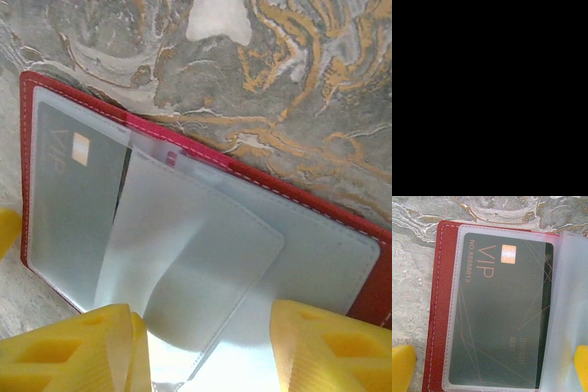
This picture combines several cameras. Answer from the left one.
- Estimate the distance between the camera and the loose translucent sleeve page at 197,252.
- 0.109 m
- In the end effector's frame, where vertically is the loose translucent sleeve page at 197,252 compared with the gripper's line of pointing?
- Up 0.008 m
